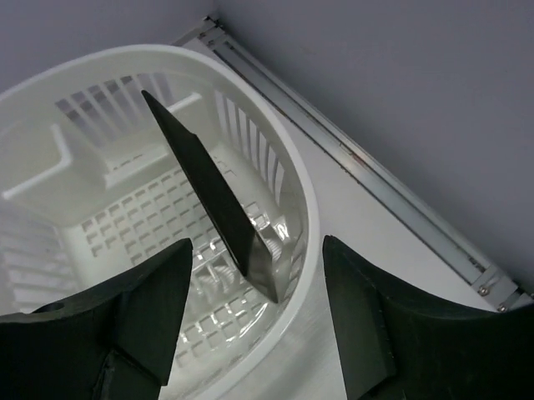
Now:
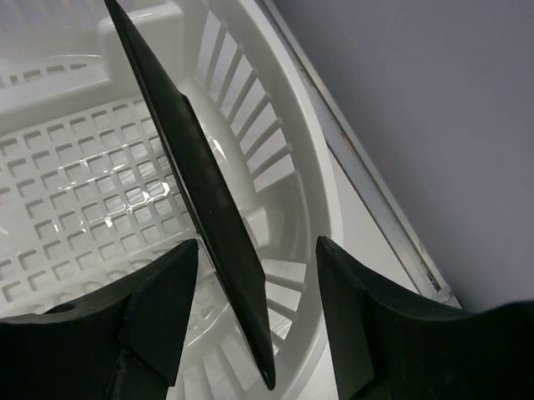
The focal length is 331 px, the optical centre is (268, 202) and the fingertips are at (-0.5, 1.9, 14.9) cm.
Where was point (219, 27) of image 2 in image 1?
[222, 97]
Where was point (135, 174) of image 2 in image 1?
[192, 213]
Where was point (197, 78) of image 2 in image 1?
[224, 139]
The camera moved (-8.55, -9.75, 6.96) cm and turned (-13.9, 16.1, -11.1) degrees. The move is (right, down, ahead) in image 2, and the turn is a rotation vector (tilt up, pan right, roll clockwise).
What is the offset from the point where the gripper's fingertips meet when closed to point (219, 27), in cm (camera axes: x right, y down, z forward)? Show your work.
Same point in image 1: (222, 97)
Lens distortion: small
Corrected for the turn = (222, 97) rotated by (13.9, -16.1, 11.1) degrees = (143, -33)
Shift in x = 143 − 219 = -76 px
Pixels from centre = 143 − 268 = -125 px
Depth = (focal length × move right − pixels from centre × move ahead) / shift = (331 × (-8.55) − (-125) × 6.96) / (-76) = (-2830.05 − (-870)) / (-76) = -1960.05 / (-76) = 25.8 cm
Right of the camera ≈ -3.8 cm
Down from the camera ≈ -13.8 cm
Offset = (right, down, depth) − fingertips = (-3.8, -13.8, 25.8) − (-0.5, 1.9, 14.9) = (-3.3, -15.7, 10.9) cm
Would the fingertips close on that exact spot? no
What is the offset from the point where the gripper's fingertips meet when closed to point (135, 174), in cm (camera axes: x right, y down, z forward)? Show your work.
Same point in image 1: (192, 213)
Lens distortion: small
Corrected for the turn = (192, 213) rotated by (13.9, -16.1, 11.1) degrees = (88, 101)
Shift in y = 101 − 174 = -73 px
Pixels from centre = 101 − 202 = -101 px
Depth = (focal length × move down − pixels from centre × move ahead) / shift = (331 × (-9.75) − (-101) × 6.96) / (-73) = (-3227.25 − (-702.96)) / (-73) = -2524.29 / (-73) = 34.6 cm
Right of the camera = (x − centre x) × depth / focal length = (135 − 268) × 34.6 / 331 = -13.9 cm
Down from the camera = (y − centre y) × depth / focal length = (174 − 202) × 34.6 / 331 = -2.9 cm
Offset = (right, down, depth) − fingertips = (-13.9, -2.9, 34.6) − (-0.5, 1.9, 14.9) = (-13.4, -4.8, 19.7) cm
Would the fingertips close on that exact spot? no
